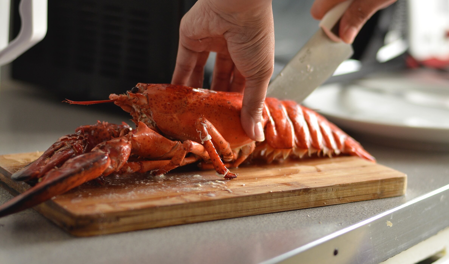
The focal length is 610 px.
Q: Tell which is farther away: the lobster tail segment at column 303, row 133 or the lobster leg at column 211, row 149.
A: That's the lobster tail segment.
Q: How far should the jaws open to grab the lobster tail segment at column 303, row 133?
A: 59 millimetres wide.
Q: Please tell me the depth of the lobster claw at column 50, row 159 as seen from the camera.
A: Depth: 555 millimetres.
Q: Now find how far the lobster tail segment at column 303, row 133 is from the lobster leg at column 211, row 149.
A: Looks like 156 millimetres.
